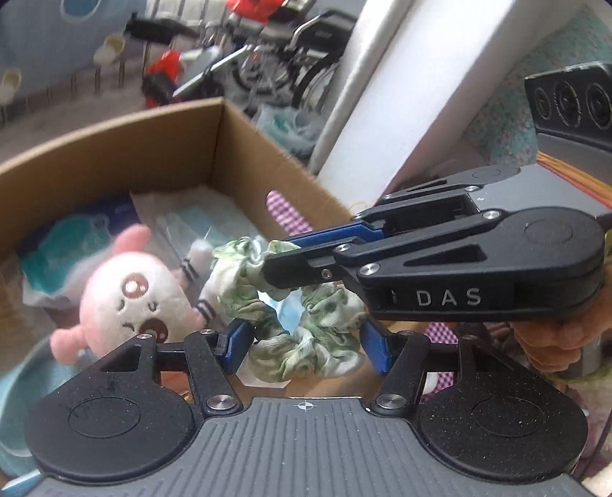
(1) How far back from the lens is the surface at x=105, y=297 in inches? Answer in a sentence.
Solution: The surface at x=105, y=297 has a depth from the camera of 5.9 inches.
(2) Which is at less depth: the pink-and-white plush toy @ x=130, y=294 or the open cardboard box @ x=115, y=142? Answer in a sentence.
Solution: Between the pink-and-white plush toy @ x=130, y=294 and the open cardboard box @ x=115, y=142, the one that comes first in depth is the pink-and-white plush toy.
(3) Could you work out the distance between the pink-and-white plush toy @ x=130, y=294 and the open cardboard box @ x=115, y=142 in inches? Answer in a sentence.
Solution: The distance separating the pink-and-white plush toy @ x=130, y=294 and the open cardboard box @ x=115, y=142 is roughly 5.8 inches.
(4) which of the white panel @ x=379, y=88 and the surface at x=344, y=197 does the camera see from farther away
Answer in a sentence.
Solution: For the white panel @ x=379, y=88 versus the surface at x=344, y=197, the deeper object is the surface at x=344, y=197.
